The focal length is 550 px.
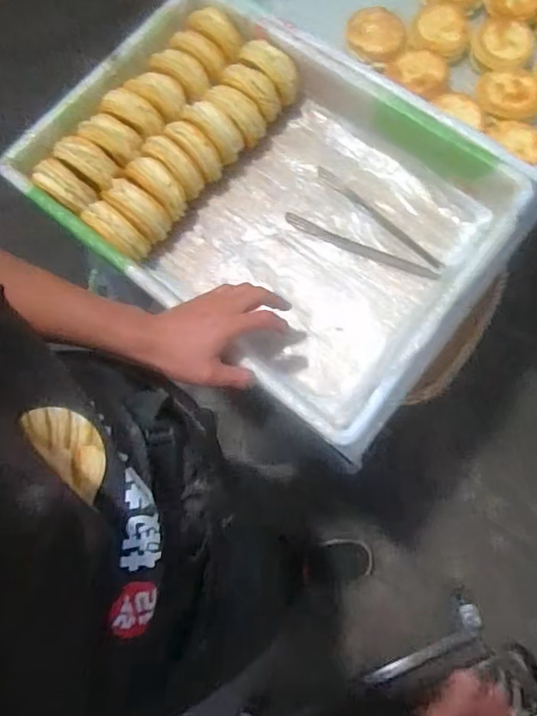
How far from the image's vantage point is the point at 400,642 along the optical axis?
4.536ft

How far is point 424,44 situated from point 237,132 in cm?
34.6

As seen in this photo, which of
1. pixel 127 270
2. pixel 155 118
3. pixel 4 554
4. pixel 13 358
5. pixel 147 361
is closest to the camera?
pixel 4 554

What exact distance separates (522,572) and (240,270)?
1.296 m

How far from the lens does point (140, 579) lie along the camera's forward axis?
1.376 feet

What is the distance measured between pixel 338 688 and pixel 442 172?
1.165m

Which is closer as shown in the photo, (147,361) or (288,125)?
(147,361)

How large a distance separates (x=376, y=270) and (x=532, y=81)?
0.394m

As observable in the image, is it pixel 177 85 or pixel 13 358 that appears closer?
pixel 13 358

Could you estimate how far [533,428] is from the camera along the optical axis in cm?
171.0

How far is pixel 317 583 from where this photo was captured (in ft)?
4.826

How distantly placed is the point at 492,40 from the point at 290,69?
33.4 cm

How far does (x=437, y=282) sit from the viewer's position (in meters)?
0.745

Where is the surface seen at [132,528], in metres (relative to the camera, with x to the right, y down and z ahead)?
(-0.094, 0.114, 0.418)

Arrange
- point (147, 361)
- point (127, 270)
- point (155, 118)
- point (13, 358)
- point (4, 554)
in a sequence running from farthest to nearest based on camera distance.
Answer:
point (155, 118) > point (127, 270) > point (147, 361) > point (13, 358) > point (4, 554)

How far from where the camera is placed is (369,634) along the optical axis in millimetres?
1407

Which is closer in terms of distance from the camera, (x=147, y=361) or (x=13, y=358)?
(x=13, y=358)

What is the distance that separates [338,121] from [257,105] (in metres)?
0.138

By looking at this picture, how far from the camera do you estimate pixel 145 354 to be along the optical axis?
58.5cm

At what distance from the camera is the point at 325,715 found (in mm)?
1341

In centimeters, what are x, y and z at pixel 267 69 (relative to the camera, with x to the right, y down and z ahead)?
(-0.3, -42.9, 75.5)

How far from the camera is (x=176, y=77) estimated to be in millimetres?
775

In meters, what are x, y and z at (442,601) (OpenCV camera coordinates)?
(0.414, 0.557, 1.393)
